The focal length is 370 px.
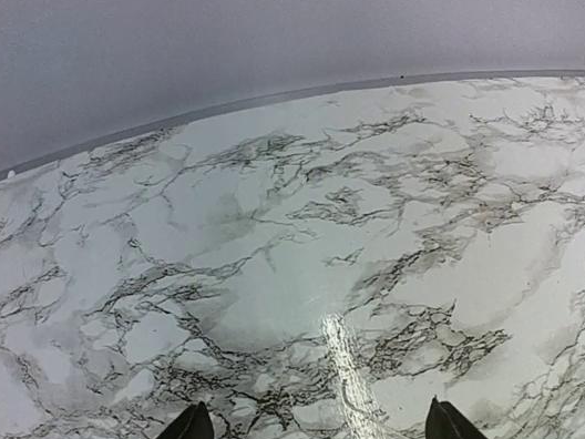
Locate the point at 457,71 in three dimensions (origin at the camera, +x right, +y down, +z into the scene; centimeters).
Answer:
(22.4, -20.6, 45.5)

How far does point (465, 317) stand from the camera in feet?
0.895

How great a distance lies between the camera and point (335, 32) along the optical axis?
39.4 cm

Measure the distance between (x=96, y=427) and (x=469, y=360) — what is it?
0.300m

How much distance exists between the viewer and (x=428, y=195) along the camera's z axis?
0.340m

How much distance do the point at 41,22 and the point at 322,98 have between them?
0.332 m

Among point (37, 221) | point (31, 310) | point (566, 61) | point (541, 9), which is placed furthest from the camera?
point (566, 61)

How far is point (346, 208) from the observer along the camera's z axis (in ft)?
1.105

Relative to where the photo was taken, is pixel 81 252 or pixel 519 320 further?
pixel 81 252

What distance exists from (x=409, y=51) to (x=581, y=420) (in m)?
0.449

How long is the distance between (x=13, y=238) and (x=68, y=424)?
22.0 centimetres

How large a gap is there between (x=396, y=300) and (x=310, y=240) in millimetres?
89

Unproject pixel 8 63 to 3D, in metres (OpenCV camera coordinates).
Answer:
(-0.321, -0.175, 0.314)

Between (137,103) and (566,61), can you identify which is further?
(566,61)

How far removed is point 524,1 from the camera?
37.9 cm

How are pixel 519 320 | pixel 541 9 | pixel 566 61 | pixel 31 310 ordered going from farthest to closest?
1. pixel 566 61
2. pixel 541 9
3. pixel 31 310
4. pixel 519 320

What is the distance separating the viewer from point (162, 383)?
0.853 ft

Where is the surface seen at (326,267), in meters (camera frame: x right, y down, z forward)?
(0.028, 0.040, 0.306)

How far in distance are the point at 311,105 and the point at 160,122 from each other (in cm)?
18.4

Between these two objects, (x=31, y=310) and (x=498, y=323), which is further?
(x=31, y=310)

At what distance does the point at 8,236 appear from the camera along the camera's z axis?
34.6 centimetres

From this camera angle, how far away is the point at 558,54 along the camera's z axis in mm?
460

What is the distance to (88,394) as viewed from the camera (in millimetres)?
254
